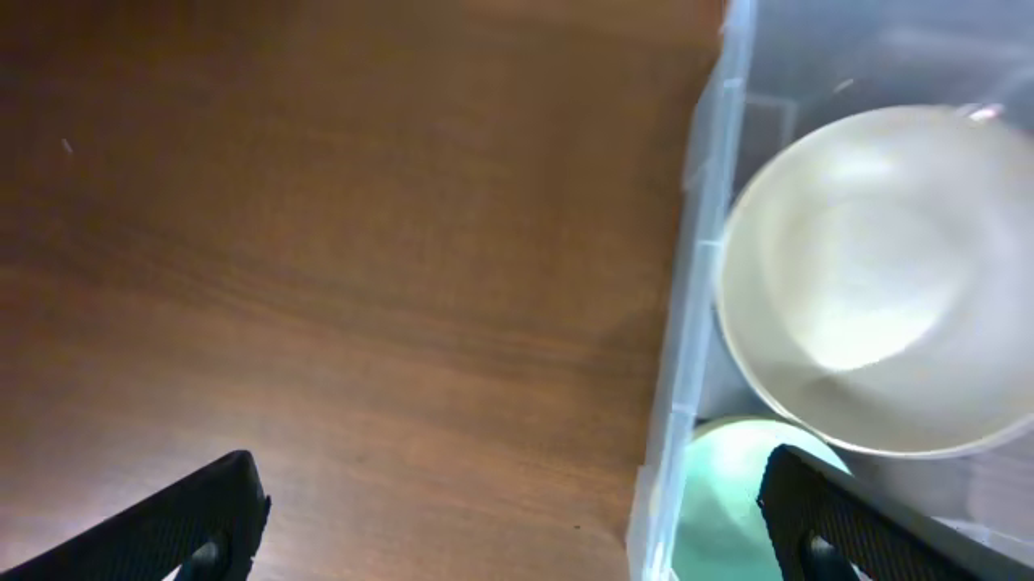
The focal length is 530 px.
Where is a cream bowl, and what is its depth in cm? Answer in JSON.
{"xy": [881, 291], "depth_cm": 35.0}
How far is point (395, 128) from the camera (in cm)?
40.2
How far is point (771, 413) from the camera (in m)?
0.372
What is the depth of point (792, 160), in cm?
32.1
